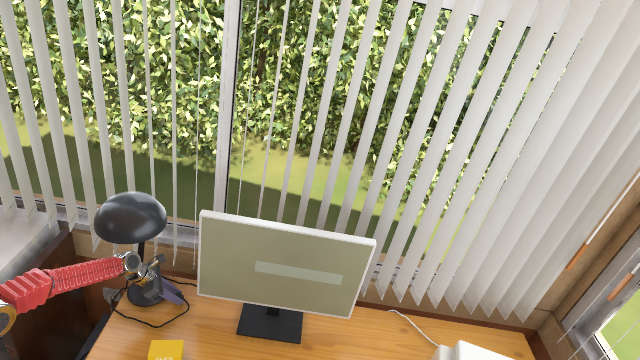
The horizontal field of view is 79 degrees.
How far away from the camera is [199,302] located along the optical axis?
1.50 metres

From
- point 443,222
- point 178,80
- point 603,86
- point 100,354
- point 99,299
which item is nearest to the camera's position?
point 603,86

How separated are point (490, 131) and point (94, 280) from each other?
4.272 ft

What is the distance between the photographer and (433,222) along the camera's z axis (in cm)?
142.9

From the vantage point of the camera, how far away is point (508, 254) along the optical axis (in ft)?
4.86

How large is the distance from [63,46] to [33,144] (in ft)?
1.29

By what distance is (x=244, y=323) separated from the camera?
1450 millimetres

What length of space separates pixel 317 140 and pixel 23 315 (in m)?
1.23

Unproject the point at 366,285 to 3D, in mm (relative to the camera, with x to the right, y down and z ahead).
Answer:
(193, 438, 1613)

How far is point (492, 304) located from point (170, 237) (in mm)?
1423

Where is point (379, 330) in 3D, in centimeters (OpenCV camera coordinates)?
(23.8, 60.3, 155.5)

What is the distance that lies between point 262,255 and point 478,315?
1.18m

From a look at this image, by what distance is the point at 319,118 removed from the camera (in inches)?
49.98

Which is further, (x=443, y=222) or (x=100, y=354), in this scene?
(x=443, y=222)

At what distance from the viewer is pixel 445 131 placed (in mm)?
1247

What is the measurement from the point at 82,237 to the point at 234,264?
2.729 feet

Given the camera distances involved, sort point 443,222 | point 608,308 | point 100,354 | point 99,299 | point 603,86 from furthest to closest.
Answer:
point 99,299 > point 608,308 > point 443,222 > point 100,354 > point 603,86

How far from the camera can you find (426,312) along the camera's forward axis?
188.4 centimetres

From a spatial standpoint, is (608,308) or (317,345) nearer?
(317,345)

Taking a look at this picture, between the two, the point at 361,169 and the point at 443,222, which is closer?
the point at 361,169

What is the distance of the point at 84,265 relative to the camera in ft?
3.64

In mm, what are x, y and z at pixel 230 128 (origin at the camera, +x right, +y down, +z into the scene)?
(-329, -189, 1427)

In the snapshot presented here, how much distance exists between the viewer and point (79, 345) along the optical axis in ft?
6.11
